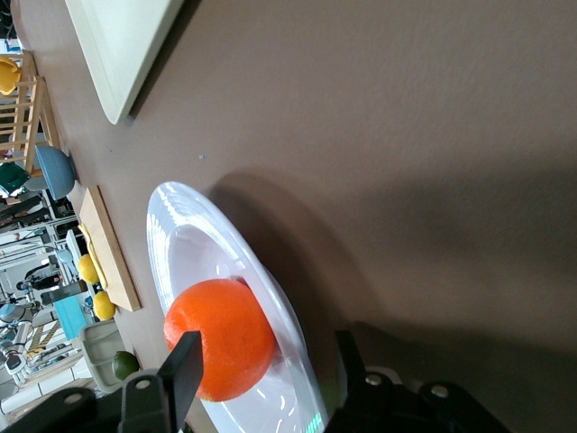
Input: As seen from the wrist camera, should the plate seen at (195, 245) be pushed left or right so that it lines up with the gripper?
Output: Right.
Input: Which direction in the image should the orange seen at (221, 308) move to be in line with the gripper? Say right or left.
Output: Right.
